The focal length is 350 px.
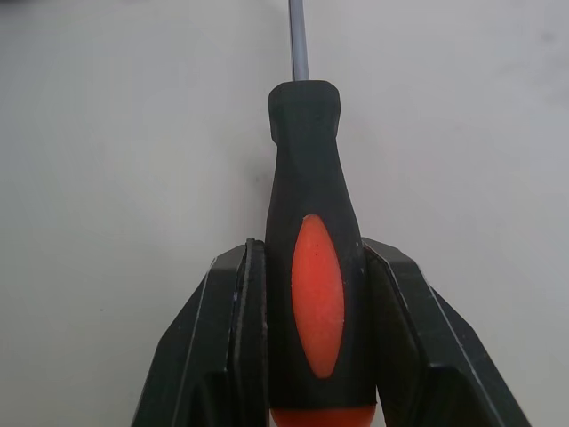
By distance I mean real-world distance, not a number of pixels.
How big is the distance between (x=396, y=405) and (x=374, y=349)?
0.038 feet

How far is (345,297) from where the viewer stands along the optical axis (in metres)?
0.073

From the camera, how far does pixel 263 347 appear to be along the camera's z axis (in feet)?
0.198

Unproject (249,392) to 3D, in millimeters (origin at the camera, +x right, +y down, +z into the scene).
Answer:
(-6, 30, 58)

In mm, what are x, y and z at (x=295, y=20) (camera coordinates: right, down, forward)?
(3, -64, 113)

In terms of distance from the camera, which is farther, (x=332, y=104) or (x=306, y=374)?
(x=332, y=104)

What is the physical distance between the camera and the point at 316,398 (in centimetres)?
6.9

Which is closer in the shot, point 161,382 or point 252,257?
point 161,382

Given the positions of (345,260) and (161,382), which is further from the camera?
(345,260)

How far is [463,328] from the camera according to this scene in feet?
0.199

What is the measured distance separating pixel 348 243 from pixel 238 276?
1.04 inches

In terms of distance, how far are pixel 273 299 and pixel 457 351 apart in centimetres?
3.7

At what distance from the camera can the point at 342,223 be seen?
0.082 metres

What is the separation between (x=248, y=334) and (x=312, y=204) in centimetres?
3.5

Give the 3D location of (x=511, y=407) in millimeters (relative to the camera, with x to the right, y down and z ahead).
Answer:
(35, 30, 53)

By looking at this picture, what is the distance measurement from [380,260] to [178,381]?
4.6 cm

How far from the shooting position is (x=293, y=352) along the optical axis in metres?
0.071

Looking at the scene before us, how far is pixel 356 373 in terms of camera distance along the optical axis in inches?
2.77

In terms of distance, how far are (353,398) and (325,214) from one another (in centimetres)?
3.9

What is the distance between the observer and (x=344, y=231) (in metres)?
0.081

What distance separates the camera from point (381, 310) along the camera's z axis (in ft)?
0.231
